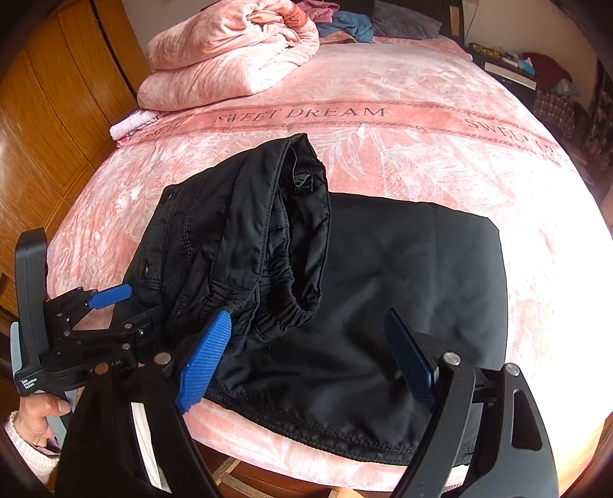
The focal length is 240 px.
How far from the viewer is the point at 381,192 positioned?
0.282 metres

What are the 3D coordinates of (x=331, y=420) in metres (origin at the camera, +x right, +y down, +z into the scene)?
(0.016, 0.119, 0.134)

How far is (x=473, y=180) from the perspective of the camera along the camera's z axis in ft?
0.865

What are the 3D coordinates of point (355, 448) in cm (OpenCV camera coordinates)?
(3.3, 13.6, 11.7)

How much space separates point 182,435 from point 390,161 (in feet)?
1.168

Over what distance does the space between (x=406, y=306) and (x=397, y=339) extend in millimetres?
75

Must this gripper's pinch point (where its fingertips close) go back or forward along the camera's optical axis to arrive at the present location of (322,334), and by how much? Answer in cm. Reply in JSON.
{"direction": "forward", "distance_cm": 4.9}

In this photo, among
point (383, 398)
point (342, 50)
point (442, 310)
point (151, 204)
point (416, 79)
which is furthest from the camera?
point (342, 50)

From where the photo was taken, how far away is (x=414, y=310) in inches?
6.58

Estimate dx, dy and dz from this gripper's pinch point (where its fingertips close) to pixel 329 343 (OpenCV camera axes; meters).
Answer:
(0.015, 0.035, 0.044)

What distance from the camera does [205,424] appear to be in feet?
0.537

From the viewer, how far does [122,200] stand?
42.2cm

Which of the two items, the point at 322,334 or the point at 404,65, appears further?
the point at 404,65

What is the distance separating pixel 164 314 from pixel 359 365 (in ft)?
0.572

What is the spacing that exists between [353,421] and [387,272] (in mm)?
121

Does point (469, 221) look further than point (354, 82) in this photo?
No

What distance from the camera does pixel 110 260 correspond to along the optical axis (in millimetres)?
328

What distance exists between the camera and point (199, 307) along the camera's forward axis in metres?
0.156

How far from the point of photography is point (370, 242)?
193 mm

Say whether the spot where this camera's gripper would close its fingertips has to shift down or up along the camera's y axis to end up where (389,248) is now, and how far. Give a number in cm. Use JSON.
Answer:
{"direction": "up", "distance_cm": 3.9}

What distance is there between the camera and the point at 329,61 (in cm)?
66.2

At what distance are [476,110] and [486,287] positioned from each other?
474 mm

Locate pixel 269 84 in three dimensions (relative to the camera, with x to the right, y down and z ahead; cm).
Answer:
(-11.9, -51.2, 58.0)

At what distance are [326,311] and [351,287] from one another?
29 millimetres

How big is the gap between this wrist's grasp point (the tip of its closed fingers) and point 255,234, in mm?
66

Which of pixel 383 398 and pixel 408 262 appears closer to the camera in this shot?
pixel 383 398

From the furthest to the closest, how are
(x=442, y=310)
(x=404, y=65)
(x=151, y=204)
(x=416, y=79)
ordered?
1. (x=404, y=65)
2. (x=416, y=79)
3. (x=151, y=204)
4. (x=442, y=310)
